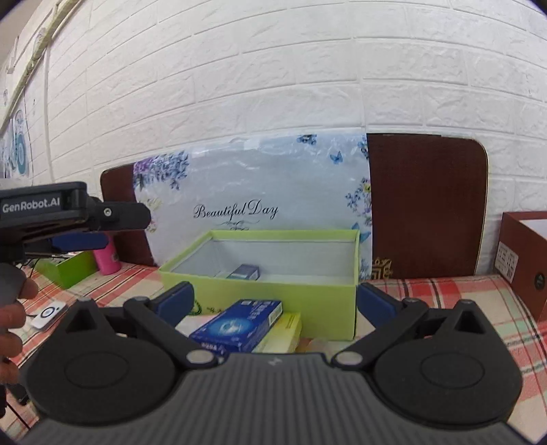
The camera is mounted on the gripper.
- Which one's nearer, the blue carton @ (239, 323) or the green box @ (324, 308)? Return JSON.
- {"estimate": "blue carton"}
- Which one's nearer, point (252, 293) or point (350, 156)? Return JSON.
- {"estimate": "point (252, 293)"}
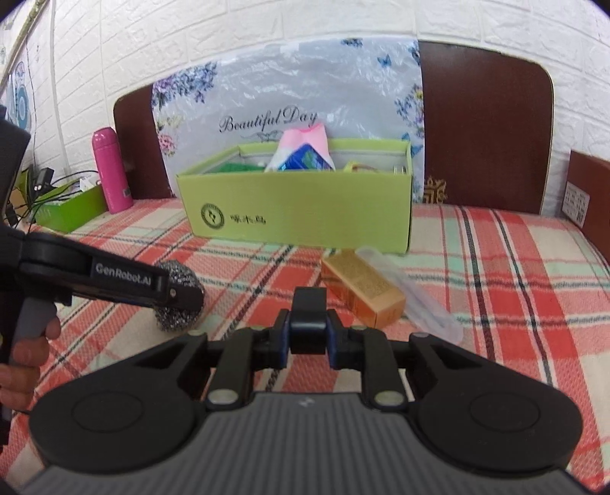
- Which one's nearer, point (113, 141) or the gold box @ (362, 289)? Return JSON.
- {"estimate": "gold box @ (362, 289)"}
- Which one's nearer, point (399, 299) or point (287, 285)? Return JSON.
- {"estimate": "point (399, 299)"}
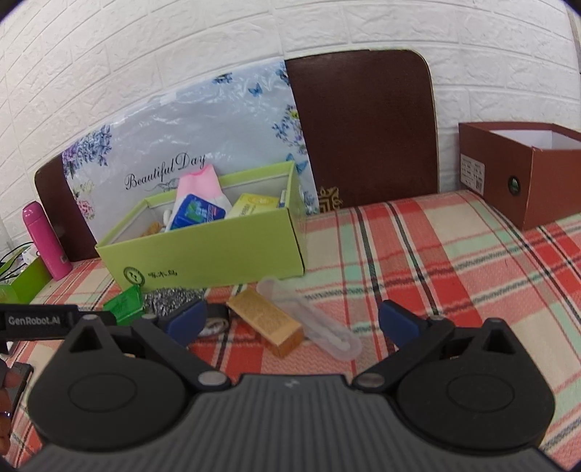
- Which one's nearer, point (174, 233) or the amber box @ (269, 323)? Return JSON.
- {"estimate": "amber box @ (269, 323)"}
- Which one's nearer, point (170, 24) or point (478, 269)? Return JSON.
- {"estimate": "point (478, 269)"}
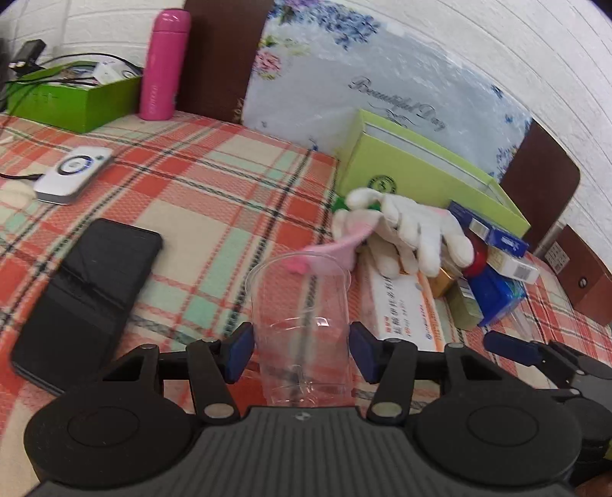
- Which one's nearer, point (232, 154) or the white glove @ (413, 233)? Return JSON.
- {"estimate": "white glove @ (413, 233)"}
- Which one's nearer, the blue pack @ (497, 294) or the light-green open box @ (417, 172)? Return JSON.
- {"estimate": "blue pack"}
